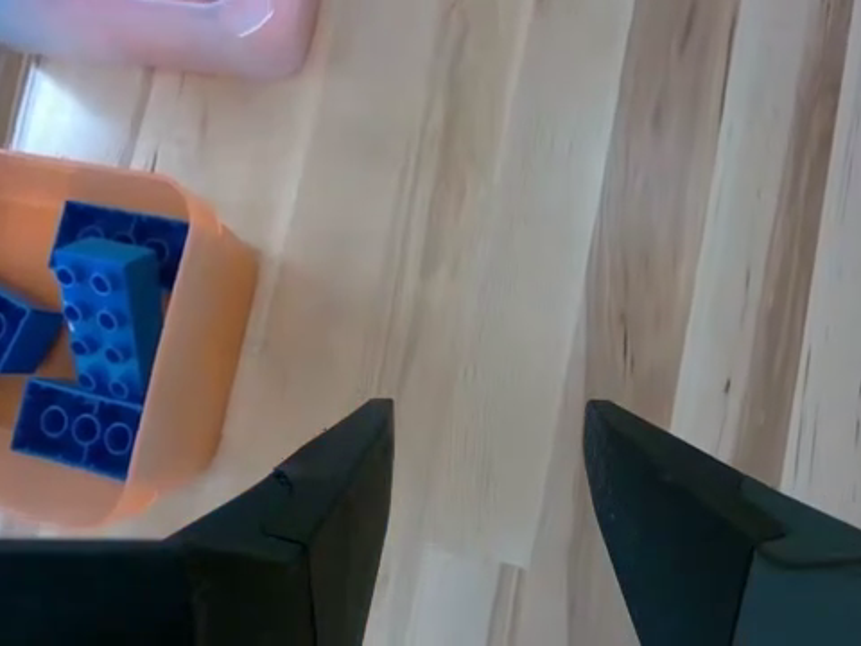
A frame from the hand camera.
The side of the gripper that the orange bin seen at (x=217, y=341) is on is the left.
Ignoring sideways offset, the orange bin seen at (x=217, y=341) is ahead of the fingertips along the gripper's pointing direction by 12.7 centimeters.
